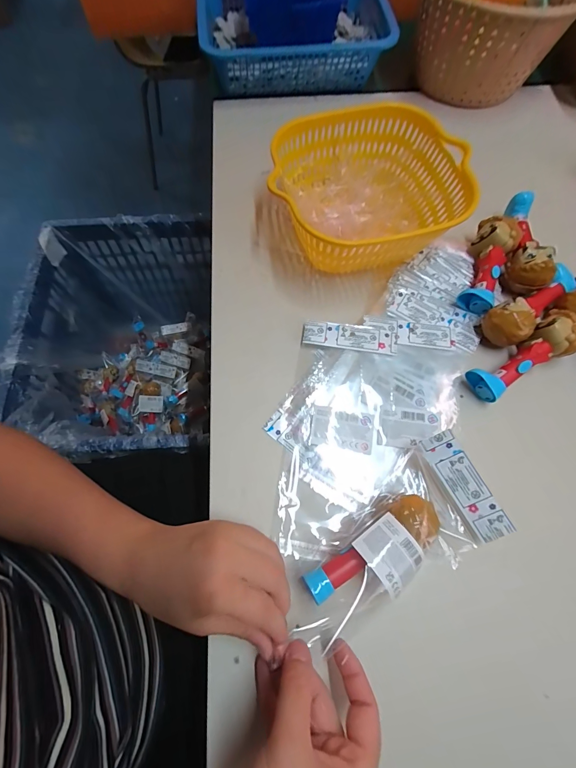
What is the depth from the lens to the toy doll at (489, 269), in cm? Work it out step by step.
Opposite edges: (504, 216), (467, 311)
Real size across the line of sight: about 11.5 cm
Size in pixels = sqrt((504 - 467)^2 + (311 - 216)^2) = 102 px
Focal length: about 330 px
Distance from the camera = focal length * real size / size in pixels = 330 * 11.5 / 102 = 37.2 cm
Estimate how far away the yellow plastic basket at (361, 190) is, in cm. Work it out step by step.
Opposite edges: (267, 188), (478, 188)
Real size across the line of sight: about 24.7 cm
Size in pixels = 478 - 267 = 211 px
Distance from the camera = focal length * real size / size in pixels = 330 * 24.7 / 211 = 38.6 cm
